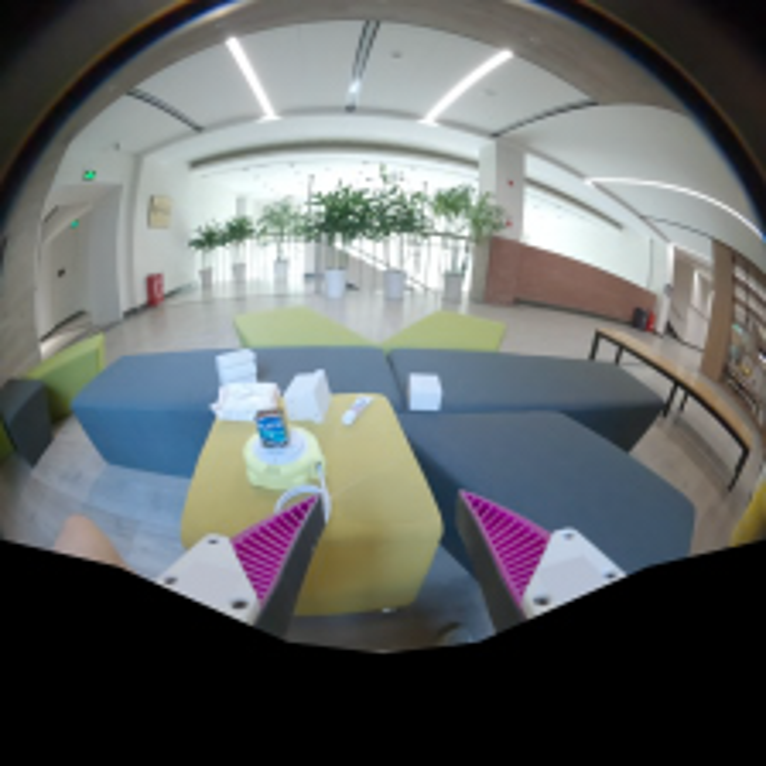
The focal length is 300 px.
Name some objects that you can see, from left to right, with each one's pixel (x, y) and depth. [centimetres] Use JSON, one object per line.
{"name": "dark blue ottoman", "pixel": [152, 412], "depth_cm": 71.3}
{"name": "red fire extinguisher box", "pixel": [155, 282], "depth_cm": 379.8}
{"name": "potted plant", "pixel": [210, 237], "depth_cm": 489.6}
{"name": "potted plant", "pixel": [237, 230], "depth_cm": 504.4}
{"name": "green ottoman", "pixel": [278, 326], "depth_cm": 143.1}
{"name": "potted plant", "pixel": [278, 220], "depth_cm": 519.6}
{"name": "pale yellow round stand", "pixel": [302, 470], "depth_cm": 45.5}
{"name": "white box", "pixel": [306, 398], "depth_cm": 59.9}
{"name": "potted plant", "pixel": [340, 217], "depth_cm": 358.3}
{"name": "white remote control", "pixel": [357, 405], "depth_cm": 66.7}
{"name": "potted plant", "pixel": [401, 213], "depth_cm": 374.4}
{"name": "white box", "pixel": [422, 388], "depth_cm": 78.0}
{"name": "green ottoman", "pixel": [442, 329], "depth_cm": 152.8}
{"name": "potted plant", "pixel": [463, 217], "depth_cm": 395.5}
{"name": "dark blue ottoman", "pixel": [548, 470], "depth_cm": 56.5}
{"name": "dark blue ottoman", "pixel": [603, 398], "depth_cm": 90.1}

